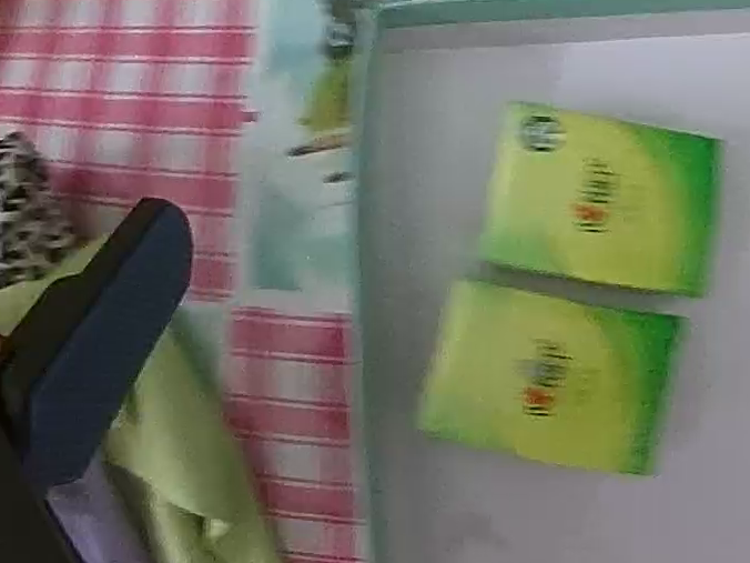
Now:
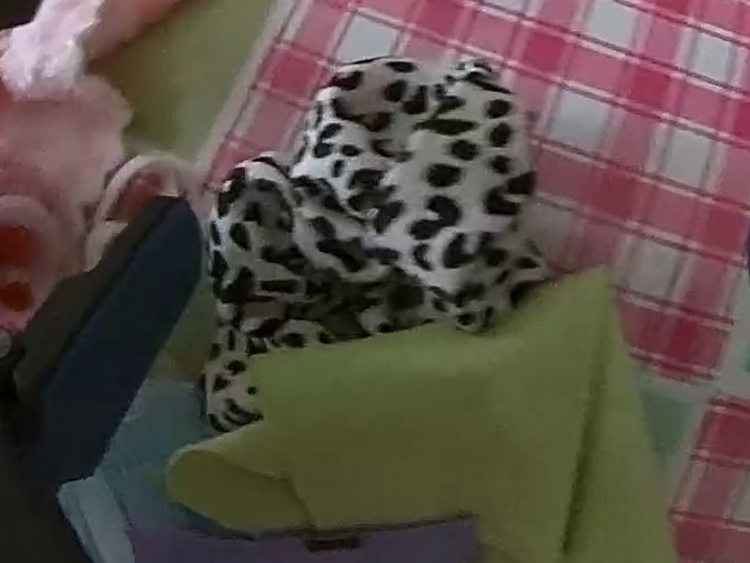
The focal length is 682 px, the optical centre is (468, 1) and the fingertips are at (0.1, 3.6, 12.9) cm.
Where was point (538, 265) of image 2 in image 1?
[63, 238]
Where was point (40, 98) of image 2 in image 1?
out of view
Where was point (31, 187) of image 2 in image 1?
out of view
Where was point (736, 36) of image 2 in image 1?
[207, 58]
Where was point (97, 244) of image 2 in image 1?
out of view
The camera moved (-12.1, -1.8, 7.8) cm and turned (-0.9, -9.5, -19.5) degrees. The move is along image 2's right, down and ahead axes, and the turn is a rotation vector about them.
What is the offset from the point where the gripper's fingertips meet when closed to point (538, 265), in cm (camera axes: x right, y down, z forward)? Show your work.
In image 1: (63, 238)
Lens distortion: too large to triangulate
Depth ≈ 11.3 cm
Right of the camera ≈ 1.2 cm
Down from the camera ≈ 4.6 cm
From the fingertips = (right, down, depth) - fingertips = (1.2, 4.6, 11.3) - (0.1, 3.6, 12.9) = (1.1, 1.0, -1.6) cm
Between the fingers? yes
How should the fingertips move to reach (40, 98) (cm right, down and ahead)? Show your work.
In image 1: out of view, so can't triangulate
Depth ≈ 13.1 cm
Right of the camera ≈ -9.7 cm
Down from the camera ≈ 2.2 cm
From the fingertips = (right, down, depth) - fingertips = (-9.7, 2.2, 13.1) - (0.1, 3.6, 12.9) = (-9.8, -1.4, 0.2) cm
Between the fingers? no
